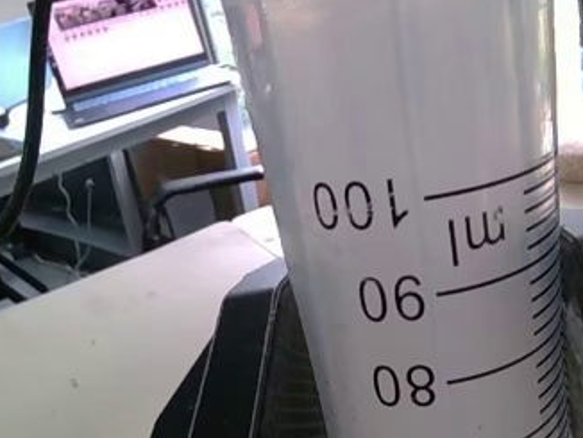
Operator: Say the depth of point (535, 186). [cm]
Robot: 7.1 centimeters
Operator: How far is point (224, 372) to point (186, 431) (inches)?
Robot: 0.3 inches
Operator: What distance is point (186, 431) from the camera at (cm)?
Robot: 6.5 centimeters
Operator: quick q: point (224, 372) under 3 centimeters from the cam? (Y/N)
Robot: N
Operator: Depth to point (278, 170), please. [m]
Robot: 0.075 meters
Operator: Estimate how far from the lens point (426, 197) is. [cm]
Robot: 6.7 centimeters
